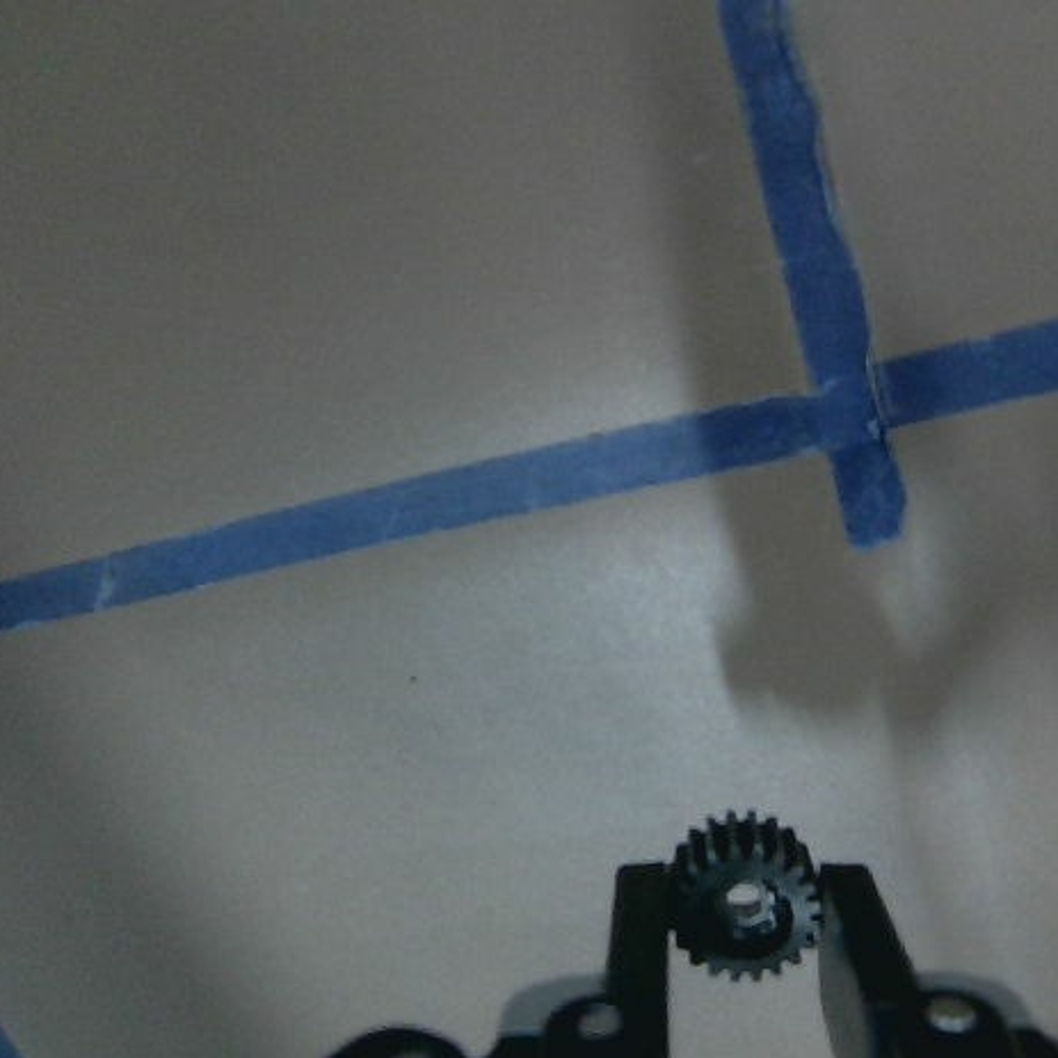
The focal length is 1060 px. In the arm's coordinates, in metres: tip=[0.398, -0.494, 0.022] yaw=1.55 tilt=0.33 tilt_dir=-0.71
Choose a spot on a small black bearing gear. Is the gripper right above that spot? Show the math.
Small black bearing gear: at (743, 885)
Spot straight below the gripper: (743, 930)
Offset right in the picture ≈ 0.001 m
Offset up in the picture ≈ 0.013 m
Picture right, in the arm's axes = (cos(yaw), sin(yaw)) = (cos(1.55), sin(1.55)) = (0.021, 1.000)
Picture up, in the arm's axes = (-sin(yaw), cos(yaw)) = (-1.000, 0.021)
Move = offset right × picture right + offset up × picture up = 0.001 × (0.021, 1.000) + 0.013 × (-1.000, 0.021) = (-0.013, 0.001) m
Goal = tip + move = (0.398, -0.494) + (-0.013, 0.001) = (0.385, -0.493) m
Length of the move = √((-0.013)² + 0.001²) = 0.013 m
Lined up (within 0.02 m)? 0.013 < 0.02, so yes
